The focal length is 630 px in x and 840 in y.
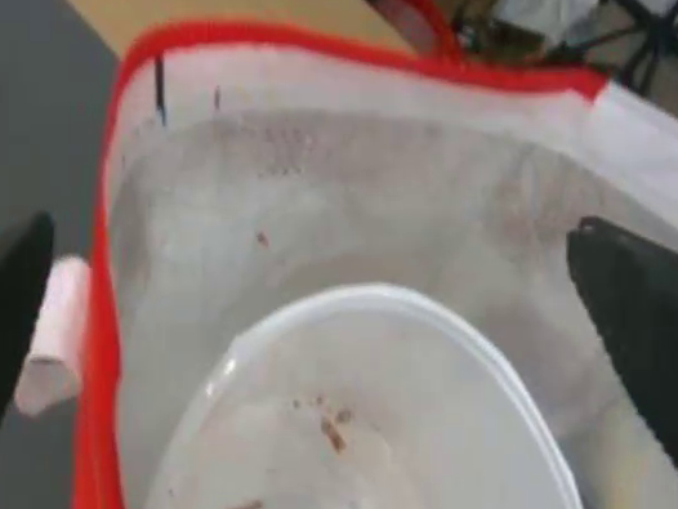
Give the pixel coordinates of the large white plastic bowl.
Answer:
[358,494]

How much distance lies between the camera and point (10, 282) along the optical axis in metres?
0.095

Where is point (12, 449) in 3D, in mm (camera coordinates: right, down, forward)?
(-198, 89, 359)

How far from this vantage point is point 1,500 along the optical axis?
346 mm

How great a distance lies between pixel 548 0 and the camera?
73.29 inches

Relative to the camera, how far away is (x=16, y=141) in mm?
445

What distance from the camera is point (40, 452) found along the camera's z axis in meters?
0.366

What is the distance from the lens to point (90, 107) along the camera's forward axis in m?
0.485

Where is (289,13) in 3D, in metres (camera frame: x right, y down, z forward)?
(-0.052, -0.187, 0.637)

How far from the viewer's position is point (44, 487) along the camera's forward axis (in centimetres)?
35.9

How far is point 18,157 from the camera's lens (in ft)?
1.441
